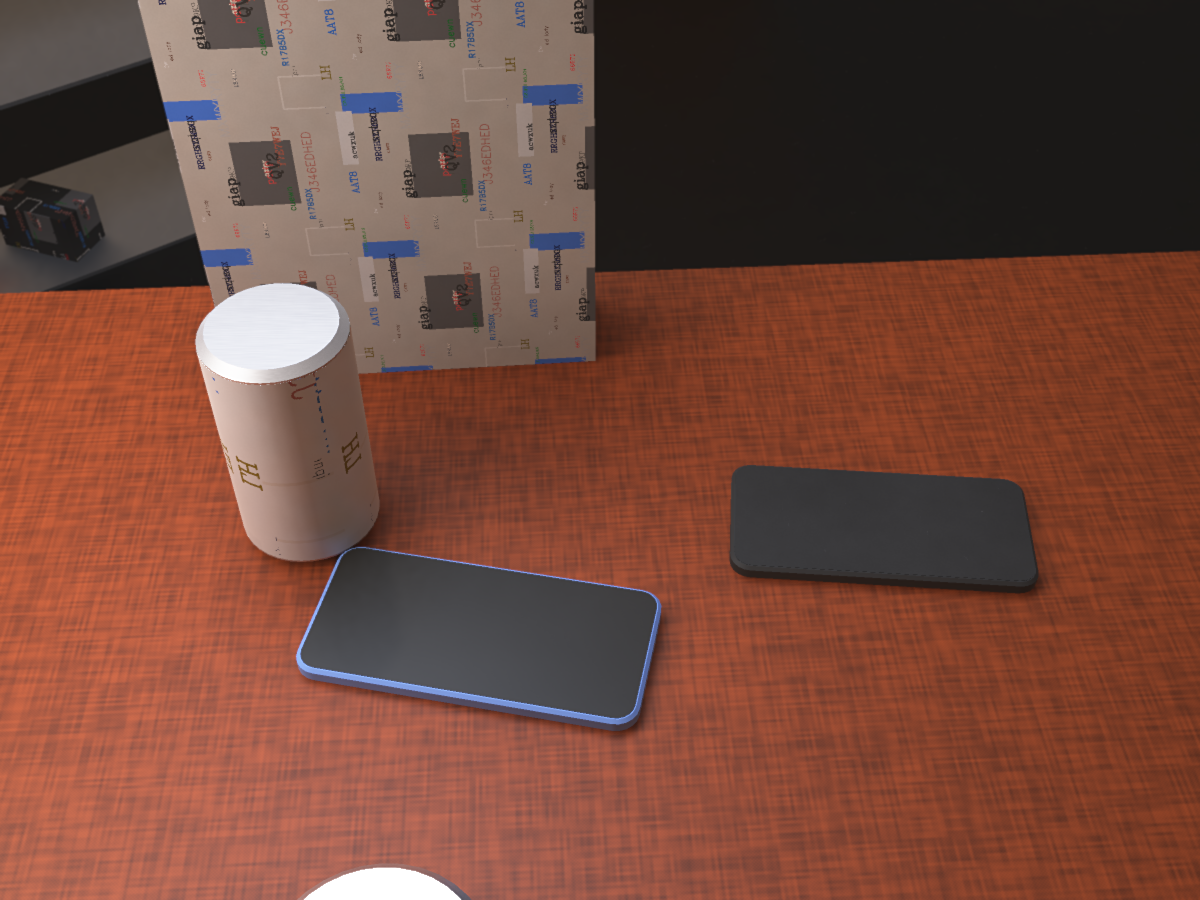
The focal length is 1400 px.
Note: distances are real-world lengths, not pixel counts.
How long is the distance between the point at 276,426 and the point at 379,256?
14.2 centimetres

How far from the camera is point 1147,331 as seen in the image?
2.587 feet

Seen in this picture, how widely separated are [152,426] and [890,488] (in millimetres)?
382

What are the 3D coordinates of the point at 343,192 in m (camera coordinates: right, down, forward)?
(-0.125, -0.125, 0.681)

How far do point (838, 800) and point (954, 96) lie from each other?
193.2cm

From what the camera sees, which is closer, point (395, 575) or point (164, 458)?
point (395, 575)

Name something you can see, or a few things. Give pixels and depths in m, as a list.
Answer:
- can (291, 419): 0.600 m

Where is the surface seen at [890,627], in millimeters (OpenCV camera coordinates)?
(133, 81, 641)

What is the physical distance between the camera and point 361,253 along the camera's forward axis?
707 mm

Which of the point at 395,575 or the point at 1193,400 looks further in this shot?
the point at 1193,400

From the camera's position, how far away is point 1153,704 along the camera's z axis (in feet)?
2.002

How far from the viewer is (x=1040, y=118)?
2254mm

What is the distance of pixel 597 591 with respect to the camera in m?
0.645

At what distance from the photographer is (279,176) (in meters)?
0.672

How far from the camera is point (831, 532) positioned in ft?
2.201

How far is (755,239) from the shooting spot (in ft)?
6.645

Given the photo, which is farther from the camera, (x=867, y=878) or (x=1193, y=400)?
(x=1193, y=400)

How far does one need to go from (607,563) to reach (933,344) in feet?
0.795
